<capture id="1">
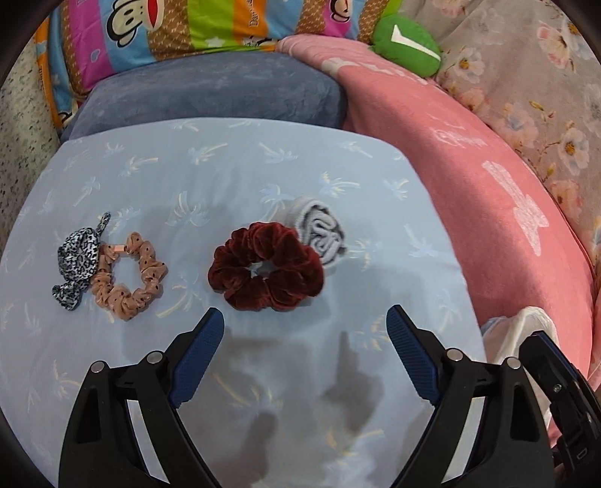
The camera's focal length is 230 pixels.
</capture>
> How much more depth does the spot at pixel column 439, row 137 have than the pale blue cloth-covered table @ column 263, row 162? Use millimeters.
95
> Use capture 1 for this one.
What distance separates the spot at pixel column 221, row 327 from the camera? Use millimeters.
110
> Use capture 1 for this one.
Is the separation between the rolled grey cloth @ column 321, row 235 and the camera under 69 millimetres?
no
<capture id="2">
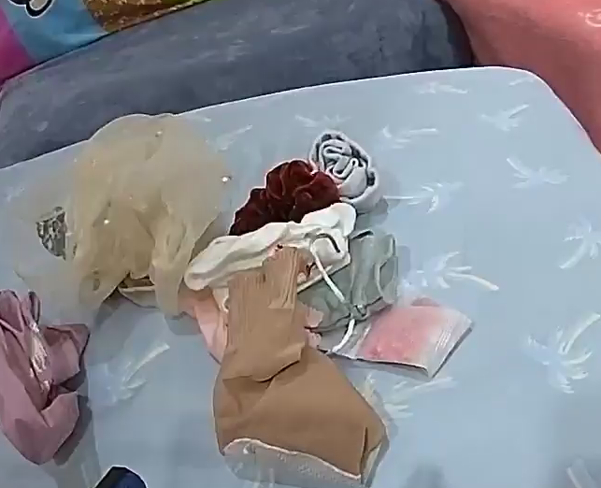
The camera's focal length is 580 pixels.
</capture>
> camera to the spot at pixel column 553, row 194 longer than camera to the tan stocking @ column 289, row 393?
yes
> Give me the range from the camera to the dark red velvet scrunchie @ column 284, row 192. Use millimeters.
372
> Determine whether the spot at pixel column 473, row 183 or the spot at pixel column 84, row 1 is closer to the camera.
spot at pixel column 473, row 183
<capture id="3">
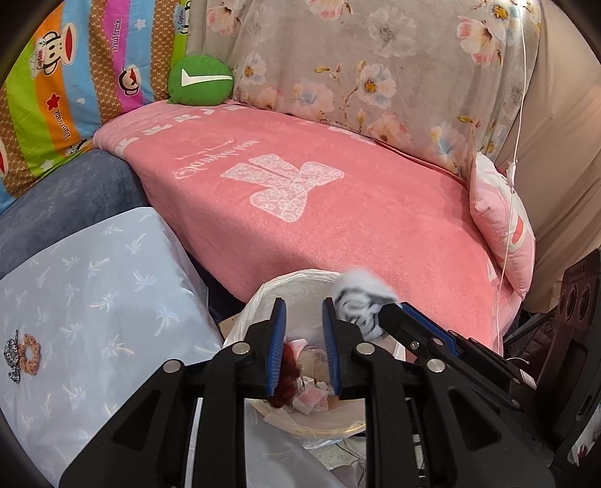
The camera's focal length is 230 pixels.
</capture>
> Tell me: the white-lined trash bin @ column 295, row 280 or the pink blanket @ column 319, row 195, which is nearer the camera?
white-lined trash bin
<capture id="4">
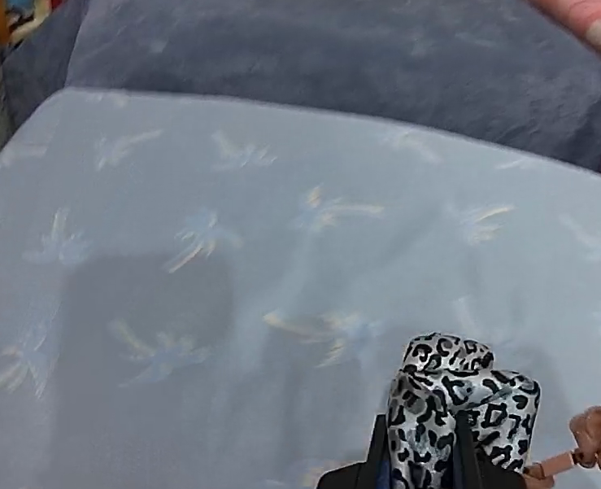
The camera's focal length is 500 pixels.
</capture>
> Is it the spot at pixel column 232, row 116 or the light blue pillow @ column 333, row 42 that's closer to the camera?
spot at pixel column 232, row 116
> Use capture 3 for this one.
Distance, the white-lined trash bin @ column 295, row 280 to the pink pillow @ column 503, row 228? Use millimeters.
529
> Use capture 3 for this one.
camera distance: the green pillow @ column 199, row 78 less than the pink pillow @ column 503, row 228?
no
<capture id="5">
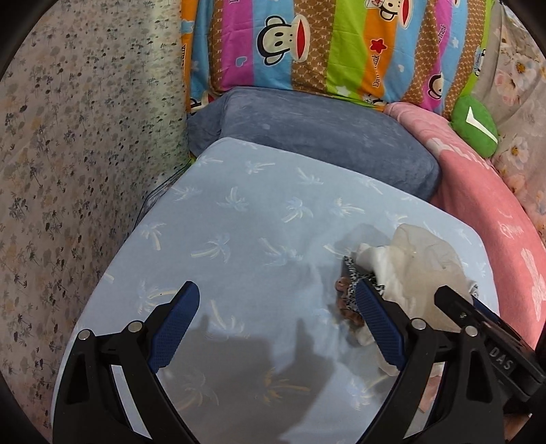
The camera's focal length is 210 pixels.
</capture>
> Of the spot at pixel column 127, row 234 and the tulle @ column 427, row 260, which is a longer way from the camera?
spot at pixel column 127, row 234
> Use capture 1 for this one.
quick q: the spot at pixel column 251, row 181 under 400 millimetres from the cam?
yes
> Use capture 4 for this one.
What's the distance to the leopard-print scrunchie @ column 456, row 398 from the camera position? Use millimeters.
106
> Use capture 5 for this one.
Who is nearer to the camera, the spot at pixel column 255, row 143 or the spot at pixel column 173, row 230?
spot at pixel column 173, row 230
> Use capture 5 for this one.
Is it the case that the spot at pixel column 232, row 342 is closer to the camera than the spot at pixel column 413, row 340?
no
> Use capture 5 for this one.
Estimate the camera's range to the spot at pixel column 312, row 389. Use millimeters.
155
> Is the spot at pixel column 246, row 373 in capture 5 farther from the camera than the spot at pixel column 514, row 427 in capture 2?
no
